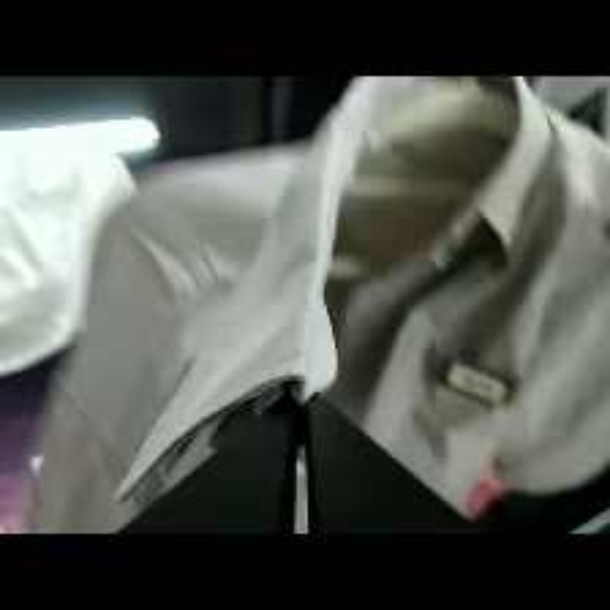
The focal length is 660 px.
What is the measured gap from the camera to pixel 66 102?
32.10 inches

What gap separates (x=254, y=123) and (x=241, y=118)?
2.1 cm

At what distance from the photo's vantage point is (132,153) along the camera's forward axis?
2.629ft

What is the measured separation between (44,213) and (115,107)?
20.6cm

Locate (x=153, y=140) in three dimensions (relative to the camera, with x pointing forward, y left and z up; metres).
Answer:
(0.830, 0.166, 0.223)

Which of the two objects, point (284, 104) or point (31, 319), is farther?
point (284, 104)

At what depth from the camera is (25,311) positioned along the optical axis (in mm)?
632

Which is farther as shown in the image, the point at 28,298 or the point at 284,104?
the point at 284,104

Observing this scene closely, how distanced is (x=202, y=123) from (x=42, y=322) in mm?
388

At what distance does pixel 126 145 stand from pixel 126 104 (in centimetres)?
8.8

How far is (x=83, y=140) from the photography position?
0.77 metres

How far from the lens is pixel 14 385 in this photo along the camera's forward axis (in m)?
0.59

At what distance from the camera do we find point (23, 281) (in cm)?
65.1

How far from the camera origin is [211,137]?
34.40 inches

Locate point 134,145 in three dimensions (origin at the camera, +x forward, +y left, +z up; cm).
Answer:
(80.2, 18.4, 20.9)

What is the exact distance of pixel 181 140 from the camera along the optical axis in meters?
0.85

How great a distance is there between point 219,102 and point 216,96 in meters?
0.01

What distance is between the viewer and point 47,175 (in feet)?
2.40

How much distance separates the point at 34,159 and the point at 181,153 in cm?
18.2

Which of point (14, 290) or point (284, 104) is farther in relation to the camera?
point (284, 104)

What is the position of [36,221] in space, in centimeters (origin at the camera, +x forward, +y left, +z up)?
(70.8, 26.8, 10.2)
